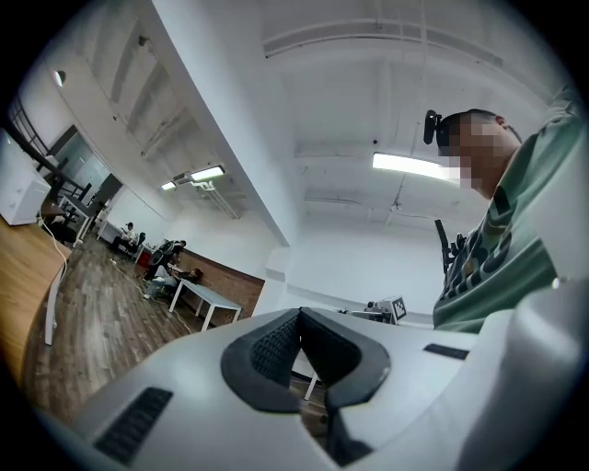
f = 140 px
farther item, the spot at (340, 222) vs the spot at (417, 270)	the spot at (340, 222)
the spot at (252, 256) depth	3.04 metres
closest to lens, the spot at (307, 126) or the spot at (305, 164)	the spot at (307, 126)
